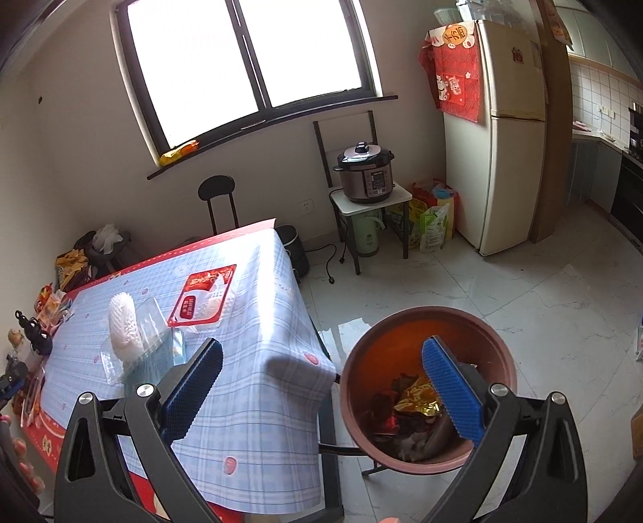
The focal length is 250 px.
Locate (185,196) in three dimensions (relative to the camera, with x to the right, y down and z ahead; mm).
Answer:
(-831, -434, 1317)

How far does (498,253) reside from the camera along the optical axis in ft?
4.234

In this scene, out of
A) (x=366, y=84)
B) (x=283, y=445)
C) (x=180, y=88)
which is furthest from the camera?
(x=366, y=84)

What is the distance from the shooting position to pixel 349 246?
142.6 cm

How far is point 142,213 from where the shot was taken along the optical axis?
1.281 m

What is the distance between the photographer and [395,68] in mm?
1063

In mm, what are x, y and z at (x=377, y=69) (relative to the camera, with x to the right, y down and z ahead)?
(339, -1158, 1078)

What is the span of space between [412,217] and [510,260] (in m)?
0.711

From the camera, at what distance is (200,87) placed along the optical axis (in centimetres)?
105.5

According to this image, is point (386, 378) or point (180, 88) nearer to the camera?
point (386, 378)

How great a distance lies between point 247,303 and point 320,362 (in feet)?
0.541

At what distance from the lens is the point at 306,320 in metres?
0.456

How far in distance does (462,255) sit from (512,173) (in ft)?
2.014

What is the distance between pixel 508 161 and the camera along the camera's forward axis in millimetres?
892

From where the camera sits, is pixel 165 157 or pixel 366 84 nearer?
pixel 165 157

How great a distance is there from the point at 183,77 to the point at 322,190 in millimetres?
1181

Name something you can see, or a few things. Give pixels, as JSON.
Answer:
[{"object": "bin", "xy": [430, 386]}]

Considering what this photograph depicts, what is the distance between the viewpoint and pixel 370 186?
3.700 feet
